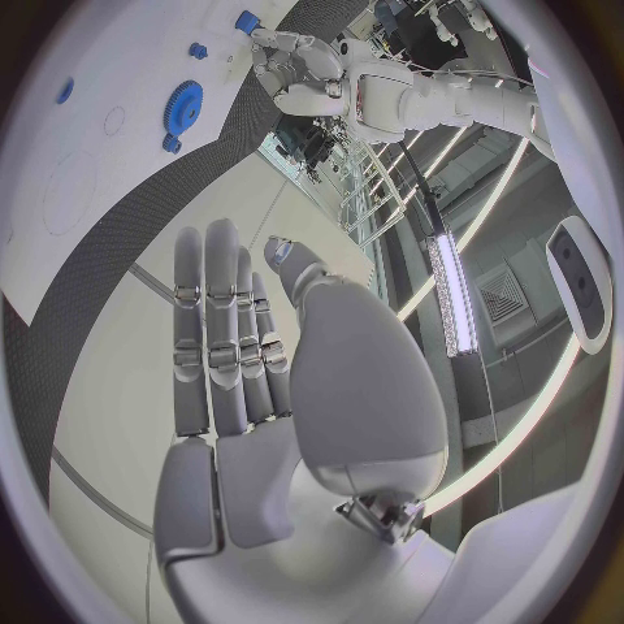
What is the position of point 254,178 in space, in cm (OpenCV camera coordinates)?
(-36.7, -75.7, 108.1)

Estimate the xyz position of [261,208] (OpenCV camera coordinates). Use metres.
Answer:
(-0.310, -0.584, 1.138)

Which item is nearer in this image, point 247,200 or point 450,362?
point 247,200

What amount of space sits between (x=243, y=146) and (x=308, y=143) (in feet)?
4.771

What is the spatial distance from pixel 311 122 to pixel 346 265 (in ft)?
3.931

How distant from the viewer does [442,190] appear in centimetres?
252.0

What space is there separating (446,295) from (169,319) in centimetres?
117.8

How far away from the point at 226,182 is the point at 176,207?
919mm

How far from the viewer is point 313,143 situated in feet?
5.001

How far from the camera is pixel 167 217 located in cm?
27.1

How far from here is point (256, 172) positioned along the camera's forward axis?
108.1cm

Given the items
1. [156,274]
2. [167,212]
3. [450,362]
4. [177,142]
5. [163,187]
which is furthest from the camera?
[450,362]

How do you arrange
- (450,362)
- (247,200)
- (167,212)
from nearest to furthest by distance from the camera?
(167,212)
(247,200)
(450,362)

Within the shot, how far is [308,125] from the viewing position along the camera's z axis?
1347 millimetres

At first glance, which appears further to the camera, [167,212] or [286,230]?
[286,230]

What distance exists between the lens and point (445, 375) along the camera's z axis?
1.644 metres

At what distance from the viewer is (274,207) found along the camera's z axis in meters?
1.184

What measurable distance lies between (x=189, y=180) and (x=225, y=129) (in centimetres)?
11.3

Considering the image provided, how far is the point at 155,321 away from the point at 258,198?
2.962 feet

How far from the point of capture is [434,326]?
1924 mm

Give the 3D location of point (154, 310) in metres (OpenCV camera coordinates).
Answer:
(-0.696, -0.007, 0.630)

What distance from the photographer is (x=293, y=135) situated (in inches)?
54.75
